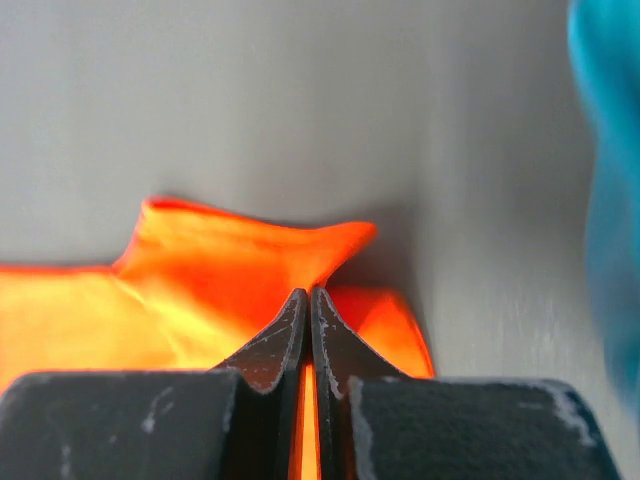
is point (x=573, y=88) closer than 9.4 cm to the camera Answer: nope
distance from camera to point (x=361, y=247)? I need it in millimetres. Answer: Looks like 195 mm.
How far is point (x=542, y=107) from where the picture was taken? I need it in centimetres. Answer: About 16.0 cm.
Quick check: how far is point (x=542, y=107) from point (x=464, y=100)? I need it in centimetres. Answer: About 3.1 cm.
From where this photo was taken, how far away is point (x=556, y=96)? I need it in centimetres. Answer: About 15.7 cm from the camera.
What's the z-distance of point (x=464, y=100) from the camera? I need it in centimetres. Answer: Approximately 16.9 cm.
